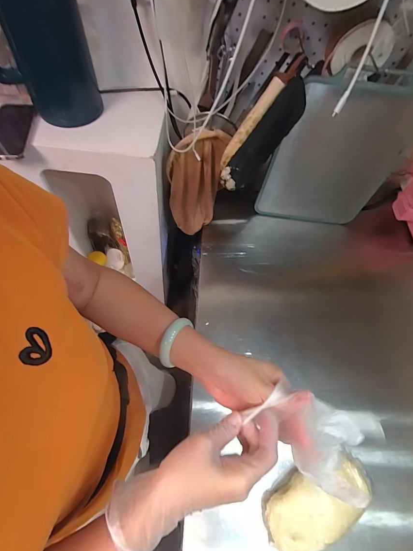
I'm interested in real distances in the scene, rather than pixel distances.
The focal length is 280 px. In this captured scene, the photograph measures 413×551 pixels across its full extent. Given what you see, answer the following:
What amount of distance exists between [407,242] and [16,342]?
100.0 cm

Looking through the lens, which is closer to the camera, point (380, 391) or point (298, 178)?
point (298, 178)

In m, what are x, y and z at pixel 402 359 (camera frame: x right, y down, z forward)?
(0.590, 0.255, 0.886)

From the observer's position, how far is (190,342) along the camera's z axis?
1.102 ft

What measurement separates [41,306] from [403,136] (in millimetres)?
764

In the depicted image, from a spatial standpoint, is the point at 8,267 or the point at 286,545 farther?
the point at 286,545

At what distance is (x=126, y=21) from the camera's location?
1.932ft

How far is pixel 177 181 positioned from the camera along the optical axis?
719mm

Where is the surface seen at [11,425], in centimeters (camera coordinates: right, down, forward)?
(-13.4, 10.2, 18.3)

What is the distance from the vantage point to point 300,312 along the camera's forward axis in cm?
131.3

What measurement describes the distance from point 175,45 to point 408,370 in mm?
1087

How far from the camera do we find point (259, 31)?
22.87 inches

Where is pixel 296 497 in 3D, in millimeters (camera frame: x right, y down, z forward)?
(154, 383, 494)

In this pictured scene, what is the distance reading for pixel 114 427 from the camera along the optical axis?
353mm

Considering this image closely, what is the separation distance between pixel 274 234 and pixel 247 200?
142 mm

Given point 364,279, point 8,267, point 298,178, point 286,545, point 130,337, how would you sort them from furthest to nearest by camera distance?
point 364,279 > point 298,178 > point 286,545 > point 130,337 > point 8,267

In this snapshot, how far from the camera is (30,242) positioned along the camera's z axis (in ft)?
0.697

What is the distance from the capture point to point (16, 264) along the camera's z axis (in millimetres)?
197

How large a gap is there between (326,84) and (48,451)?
2.297 feet

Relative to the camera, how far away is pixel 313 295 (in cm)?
127.3

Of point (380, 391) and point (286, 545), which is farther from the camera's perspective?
point (380, 391)

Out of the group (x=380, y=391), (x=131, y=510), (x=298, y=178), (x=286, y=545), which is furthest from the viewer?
(x=380, y=391)

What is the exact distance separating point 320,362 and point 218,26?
3.545 ft
